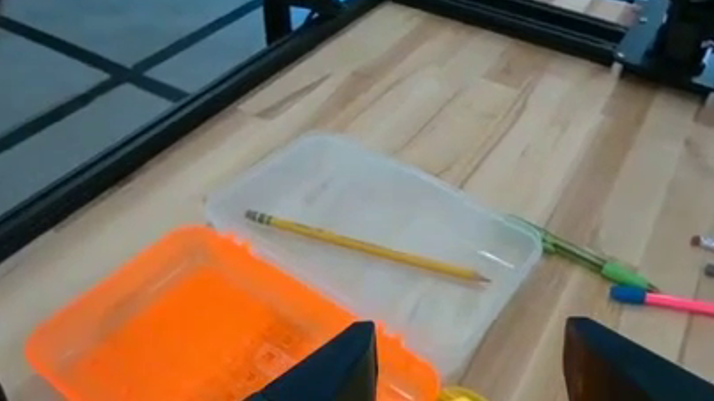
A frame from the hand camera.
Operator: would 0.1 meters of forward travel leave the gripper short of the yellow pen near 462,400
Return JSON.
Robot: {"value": true}
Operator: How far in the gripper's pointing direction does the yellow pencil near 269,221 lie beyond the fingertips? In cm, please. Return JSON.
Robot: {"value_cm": 32}
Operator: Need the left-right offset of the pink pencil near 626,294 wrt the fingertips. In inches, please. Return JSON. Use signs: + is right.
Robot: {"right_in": 5}
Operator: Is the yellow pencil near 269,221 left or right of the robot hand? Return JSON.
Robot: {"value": "left"}
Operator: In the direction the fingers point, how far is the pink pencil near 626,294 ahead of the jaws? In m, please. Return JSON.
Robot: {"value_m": 0.28}
